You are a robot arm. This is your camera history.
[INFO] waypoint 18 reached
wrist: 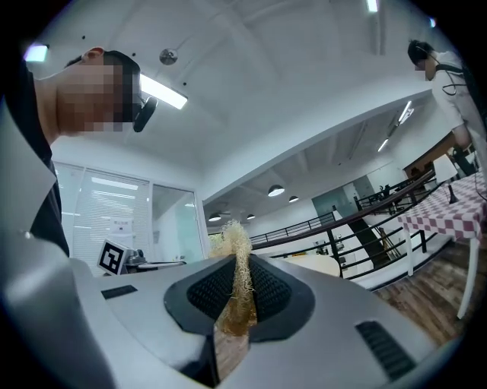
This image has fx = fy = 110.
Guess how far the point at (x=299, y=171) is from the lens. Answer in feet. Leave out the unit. 17
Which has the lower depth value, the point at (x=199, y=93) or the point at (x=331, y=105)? point at (x=331, y=105)
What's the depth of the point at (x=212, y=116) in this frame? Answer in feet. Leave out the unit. 6
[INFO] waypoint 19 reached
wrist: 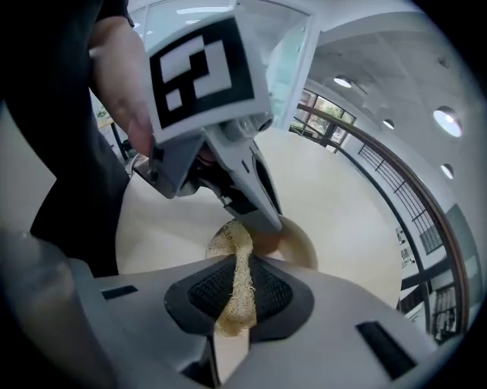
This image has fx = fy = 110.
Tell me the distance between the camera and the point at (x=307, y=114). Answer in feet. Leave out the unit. 11
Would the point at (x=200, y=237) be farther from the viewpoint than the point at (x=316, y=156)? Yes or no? No
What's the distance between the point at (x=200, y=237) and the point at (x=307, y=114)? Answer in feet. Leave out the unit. 17
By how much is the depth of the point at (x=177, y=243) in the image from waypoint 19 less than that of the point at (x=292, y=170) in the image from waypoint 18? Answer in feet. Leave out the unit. 16
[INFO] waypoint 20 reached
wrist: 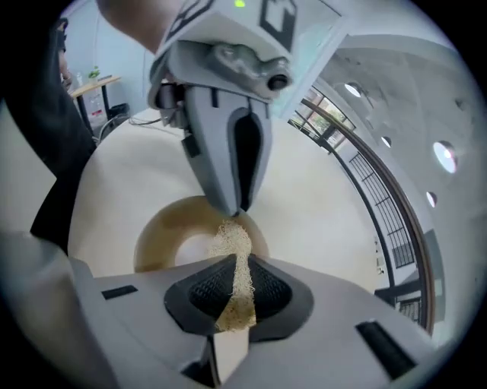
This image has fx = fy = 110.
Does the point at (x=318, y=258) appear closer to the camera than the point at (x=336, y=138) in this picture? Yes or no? Yes
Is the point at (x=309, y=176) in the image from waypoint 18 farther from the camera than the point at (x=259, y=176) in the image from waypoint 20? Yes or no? Yes
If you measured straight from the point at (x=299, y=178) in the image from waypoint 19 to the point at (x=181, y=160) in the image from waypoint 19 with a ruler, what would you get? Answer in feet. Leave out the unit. 1
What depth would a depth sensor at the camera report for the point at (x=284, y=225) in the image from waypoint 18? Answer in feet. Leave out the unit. 20
